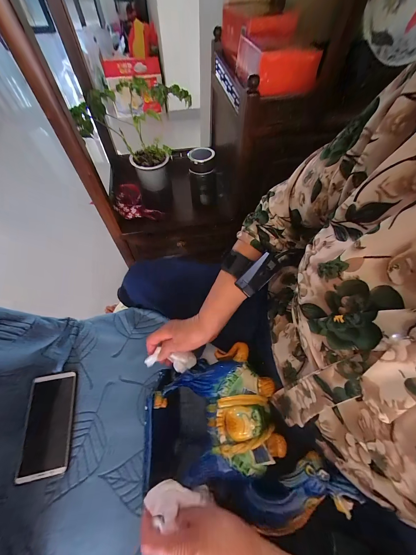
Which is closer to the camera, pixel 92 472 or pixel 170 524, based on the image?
pixel 170 524

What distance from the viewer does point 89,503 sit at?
33.6 cm

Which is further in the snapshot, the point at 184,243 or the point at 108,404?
the point at 184,243

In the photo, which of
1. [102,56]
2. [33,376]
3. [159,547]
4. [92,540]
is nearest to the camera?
[159,547]

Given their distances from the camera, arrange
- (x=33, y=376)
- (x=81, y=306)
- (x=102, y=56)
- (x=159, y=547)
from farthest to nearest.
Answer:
(x=102, y=56) → (x=81, y=306) → (x=33, y=376) → (x=159, y=547)

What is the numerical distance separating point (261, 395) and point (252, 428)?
1.70 inches

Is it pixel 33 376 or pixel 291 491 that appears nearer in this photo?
pixel 291 491

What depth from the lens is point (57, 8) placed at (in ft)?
1.430

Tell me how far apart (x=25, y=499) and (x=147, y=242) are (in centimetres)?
57.5

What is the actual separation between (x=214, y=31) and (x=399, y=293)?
710 mm

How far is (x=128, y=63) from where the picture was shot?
5.338 ft

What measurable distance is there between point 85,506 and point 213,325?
337mm

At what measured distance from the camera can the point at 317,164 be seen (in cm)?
26.3

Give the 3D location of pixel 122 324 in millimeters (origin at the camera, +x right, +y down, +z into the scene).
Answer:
(-188, 104, 483)

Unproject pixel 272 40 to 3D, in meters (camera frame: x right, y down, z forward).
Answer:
(0.142, -0.526, 0.485)

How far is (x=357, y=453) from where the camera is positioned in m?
0.216

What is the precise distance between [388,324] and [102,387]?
17.89 inches

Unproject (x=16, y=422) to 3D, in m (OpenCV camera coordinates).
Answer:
(-0.312, 0.236, 0.357)

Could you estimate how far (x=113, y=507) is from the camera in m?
0.334

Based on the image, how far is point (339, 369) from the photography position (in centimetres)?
19.8

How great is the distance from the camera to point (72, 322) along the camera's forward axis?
0.473 metres

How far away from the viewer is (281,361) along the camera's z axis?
29.1 centimetres

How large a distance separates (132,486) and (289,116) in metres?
0.793
